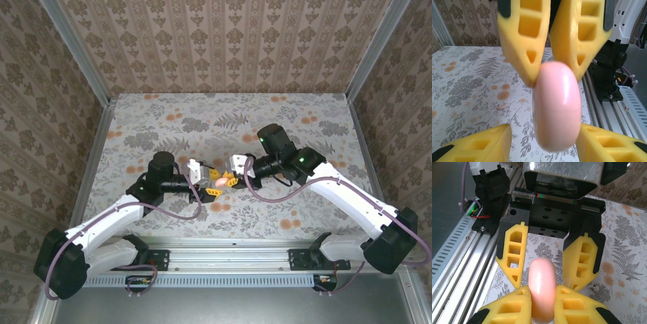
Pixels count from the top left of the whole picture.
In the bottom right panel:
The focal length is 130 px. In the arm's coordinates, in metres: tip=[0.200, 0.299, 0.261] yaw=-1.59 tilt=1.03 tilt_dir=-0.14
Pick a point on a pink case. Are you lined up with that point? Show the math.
Pink case: at (541, 275)
Spot straight below the gripper: (542, 293)
Offset right in the image ≈ -0.002 m
Offset up in the image ≈ 0.008 m
Image right, in the arm's axes = (cos(yaw), sin(yaw)) = (cos(-1.59), sin(-1.59)) = (-0.019, -1.000)
Image up, in the arm's axes = (-sin(yaw), cos(yaw)) = (1.000, -0.019)
Move = offset right * image right + offset up * image up = -0.002 * (-0.019, -1.000) + 0.008 * (1.000, -0.019) = (0.008, 0.002) m
Goal = tip + move = (0.200, 0.299) + (0.008, 0.002) = (0.208, 0.301) m
Length of the move = sqrt(0.008^2 + 0.002^2) = 0.008 m
Lined up (within 0.02 m)? 0.008 < 0.02, so yes
